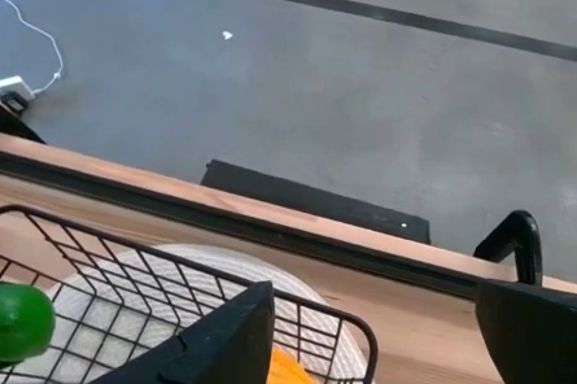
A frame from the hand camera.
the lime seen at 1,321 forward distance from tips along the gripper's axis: 101 mm.
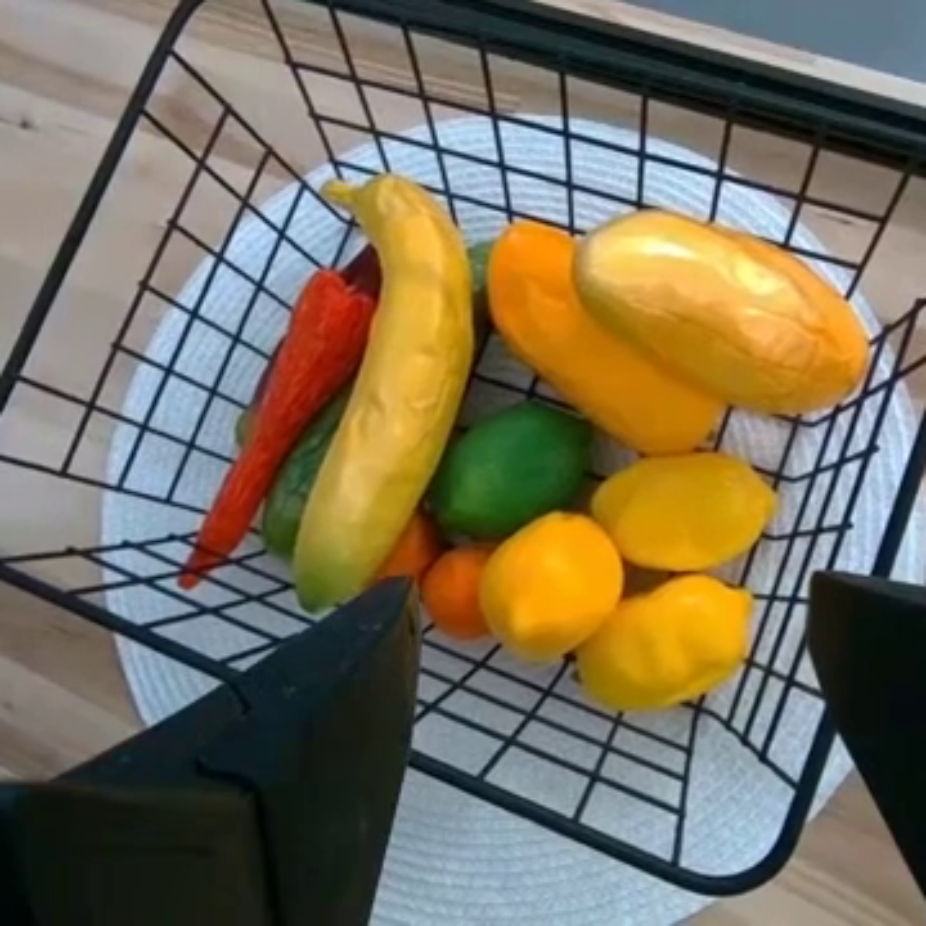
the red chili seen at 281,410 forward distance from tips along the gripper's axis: 227 mm.
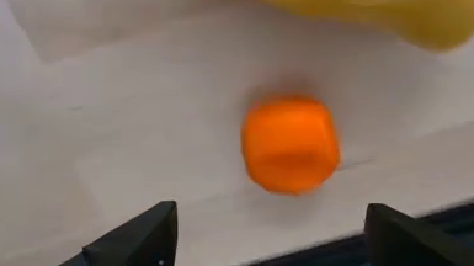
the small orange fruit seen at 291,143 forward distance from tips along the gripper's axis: 60 mm.
